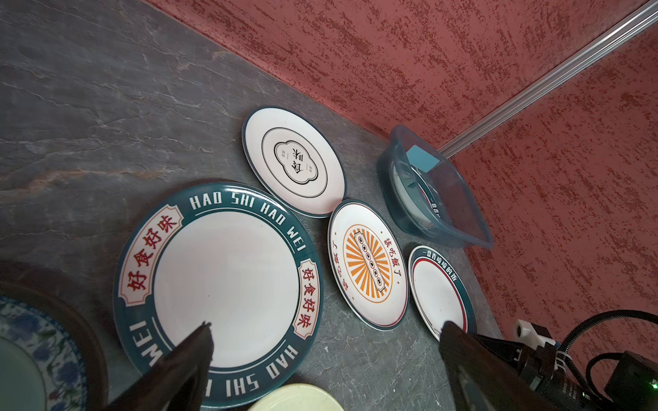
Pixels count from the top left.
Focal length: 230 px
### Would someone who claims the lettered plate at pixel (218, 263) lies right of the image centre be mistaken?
yes

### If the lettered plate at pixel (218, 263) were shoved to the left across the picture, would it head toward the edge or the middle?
the edge

